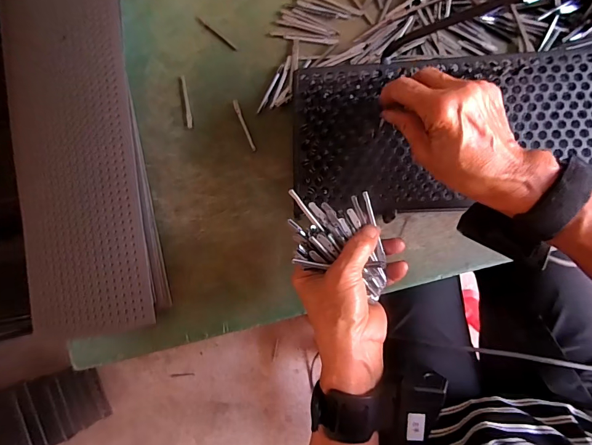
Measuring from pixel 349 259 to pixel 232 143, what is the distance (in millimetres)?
233

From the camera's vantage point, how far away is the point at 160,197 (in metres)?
0.452

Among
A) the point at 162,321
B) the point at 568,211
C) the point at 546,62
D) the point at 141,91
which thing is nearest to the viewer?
the point at 568,211

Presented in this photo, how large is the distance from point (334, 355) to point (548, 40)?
15.95 inches

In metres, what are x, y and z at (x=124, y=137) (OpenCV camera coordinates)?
(-0.196, -0.097, 0.427)

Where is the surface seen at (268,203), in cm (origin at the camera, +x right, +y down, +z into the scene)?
(-3.1, -2.2, 43.1)

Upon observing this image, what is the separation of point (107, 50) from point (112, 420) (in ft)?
3.143

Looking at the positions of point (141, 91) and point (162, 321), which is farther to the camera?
point (141, 91)

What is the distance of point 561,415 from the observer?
0.349m

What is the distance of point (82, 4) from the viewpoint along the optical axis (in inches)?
17.40

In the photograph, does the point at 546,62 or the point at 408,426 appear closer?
the point at 408,426

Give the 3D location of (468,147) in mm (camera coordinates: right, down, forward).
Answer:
(122, -53, 265)

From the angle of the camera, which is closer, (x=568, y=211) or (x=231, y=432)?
(x=568, y=211)

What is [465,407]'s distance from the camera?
379 millimetres

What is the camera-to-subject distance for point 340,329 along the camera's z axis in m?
0.270

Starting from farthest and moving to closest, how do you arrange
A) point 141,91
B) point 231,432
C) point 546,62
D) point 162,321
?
point 231,432 > point 141,91 > point 162,321 > point 546,62

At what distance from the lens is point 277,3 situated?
459 millimetres

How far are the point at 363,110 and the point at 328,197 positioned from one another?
87mm

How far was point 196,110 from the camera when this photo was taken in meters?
0.458

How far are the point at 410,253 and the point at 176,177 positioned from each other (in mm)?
286

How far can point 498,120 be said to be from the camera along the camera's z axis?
0.275 m

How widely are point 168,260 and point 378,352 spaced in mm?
268

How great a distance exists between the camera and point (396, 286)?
409mm
